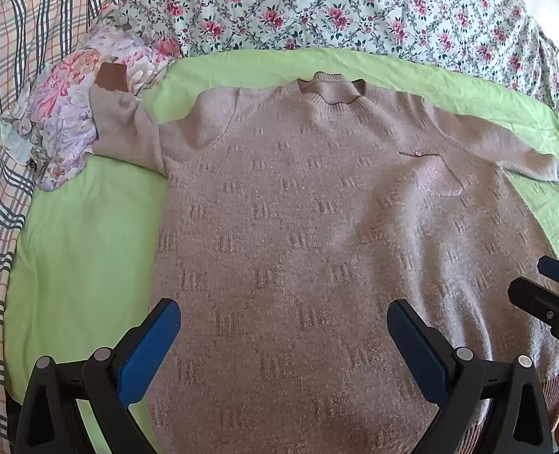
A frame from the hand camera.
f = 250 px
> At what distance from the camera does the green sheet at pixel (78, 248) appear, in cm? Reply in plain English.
I'd say 22.3 cm.
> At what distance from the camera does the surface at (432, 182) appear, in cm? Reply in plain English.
I'd say 26.8 cm.
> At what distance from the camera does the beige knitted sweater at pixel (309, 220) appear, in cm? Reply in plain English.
I'd say 23.5 cm.
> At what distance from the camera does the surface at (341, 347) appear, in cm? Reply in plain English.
I'd say 16.2 cm.
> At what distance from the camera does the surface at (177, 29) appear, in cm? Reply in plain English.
I'd say 41.0 cm.
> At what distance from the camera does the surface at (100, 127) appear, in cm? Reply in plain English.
I'd say 35.8 cm.
